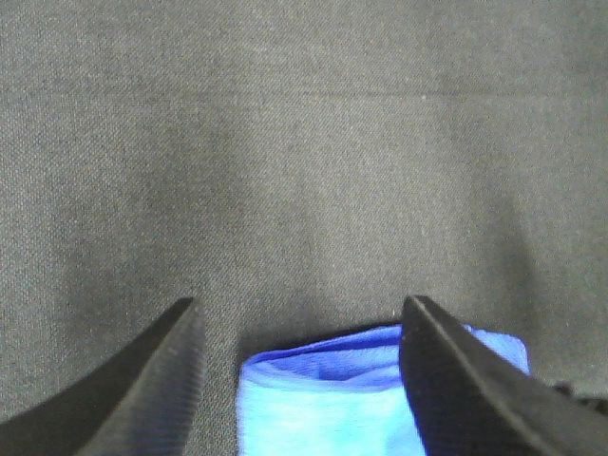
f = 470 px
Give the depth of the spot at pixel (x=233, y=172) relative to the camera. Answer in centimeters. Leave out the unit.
28.0
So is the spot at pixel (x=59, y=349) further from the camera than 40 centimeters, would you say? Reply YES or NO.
NO.
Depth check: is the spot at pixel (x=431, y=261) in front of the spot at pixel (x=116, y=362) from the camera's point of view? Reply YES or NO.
NO.
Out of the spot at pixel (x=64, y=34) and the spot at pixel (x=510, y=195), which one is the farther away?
spot at pixel (x=510, y=195)
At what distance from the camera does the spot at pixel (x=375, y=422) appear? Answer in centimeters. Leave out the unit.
28.3
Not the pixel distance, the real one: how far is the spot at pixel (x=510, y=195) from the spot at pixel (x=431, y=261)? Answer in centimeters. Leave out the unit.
8.6
